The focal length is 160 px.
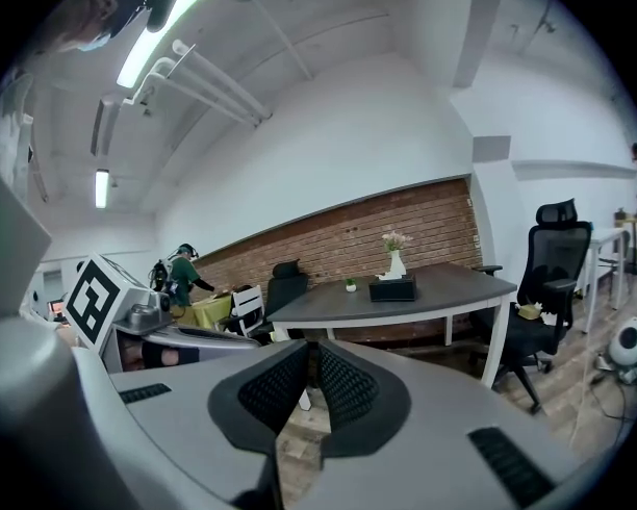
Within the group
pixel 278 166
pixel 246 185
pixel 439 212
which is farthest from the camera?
pixel 246 185

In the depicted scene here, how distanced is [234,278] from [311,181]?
1579mm

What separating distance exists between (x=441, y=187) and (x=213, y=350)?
1659 mm

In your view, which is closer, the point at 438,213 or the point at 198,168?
the point at 438,213

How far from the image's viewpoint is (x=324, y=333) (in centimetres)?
146.1

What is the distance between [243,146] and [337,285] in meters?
1.99

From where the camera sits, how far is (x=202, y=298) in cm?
227.8

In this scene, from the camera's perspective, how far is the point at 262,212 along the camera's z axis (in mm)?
1578

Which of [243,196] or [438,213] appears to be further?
[243,196]

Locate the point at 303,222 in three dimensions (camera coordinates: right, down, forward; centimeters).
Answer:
(-15.2, -33.1, 156.5)

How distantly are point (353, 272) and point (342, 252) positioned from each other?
0.21 metres

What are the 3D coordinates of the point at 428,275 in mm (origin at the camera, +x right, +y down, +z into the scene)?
(726, 128, 917)

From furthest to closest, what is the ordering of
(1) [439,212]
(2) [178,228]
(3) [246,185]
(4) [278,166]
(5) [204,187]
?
1. (2) [178,228]
2. (5) [204,187]
3. (3) [246,185]
4. (4) [278,166]
5. (1) [439,212]

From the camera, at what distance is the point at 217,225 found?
1864 millimetres

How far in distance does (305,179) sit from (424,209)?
1084mm

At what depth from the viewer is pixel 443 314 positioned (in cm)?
50.9

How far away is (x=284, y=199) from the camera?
147.9 centimetres

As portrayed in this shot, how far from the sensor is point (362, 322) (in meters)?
0.62

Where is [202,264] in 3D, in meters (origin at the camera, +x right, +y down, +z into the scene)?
(-1.919, 0.149, 2.243)

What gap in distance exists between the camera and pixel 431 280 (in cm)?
80.4

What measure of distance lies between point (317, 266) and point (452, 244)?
1.24 m

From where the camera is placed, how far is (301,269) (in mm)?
1604

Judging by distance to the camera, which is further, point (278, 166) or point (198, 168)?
point (198, 168)
